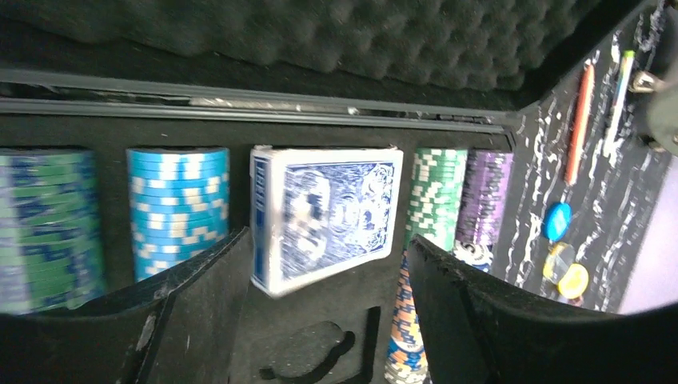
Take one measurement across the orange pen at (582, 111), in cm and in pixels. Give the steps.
Physical span ~ 13.9 cm
Endpoints: (570, 185), (591, 64)
Span in the image = sqrt((591 - 570)**2 + (185 - 64)**2) = 123 px
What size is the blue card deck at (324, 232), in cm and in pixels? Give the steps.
Physical span ~ 6.9 cm
Endpoints: (324, 278), (326, 150)
Span in the image = sqrt((326 - 324)**2 + (278 - 150)**2) = 128 px
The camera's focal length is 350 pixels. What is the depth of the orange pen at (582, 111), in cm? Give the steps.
Depth = focal length * physical span / span in the image = 350 * 13.9 / 123 = 39.6 cm
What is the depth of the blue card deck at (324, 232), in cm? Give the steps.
Depth = focal length * physical span / span in the image = 350 * 6.9 / 128 = 18.9 cm
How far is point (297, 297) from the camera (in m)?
0.195
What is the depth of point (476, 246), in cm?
26.8
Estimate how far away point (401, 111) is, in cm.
19.7
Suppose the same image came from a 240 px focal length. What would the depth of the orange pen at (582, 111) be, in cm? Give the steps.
Depth = focal length * physical span / span in the image = 240 * 13.9 / 123 = 27.1 cm
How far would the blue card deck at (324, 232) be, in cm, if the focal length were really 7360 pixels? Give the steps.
Depth = focal length * physical span / span in the image = 7360 * 6.9 / 128 = 396.8 cm
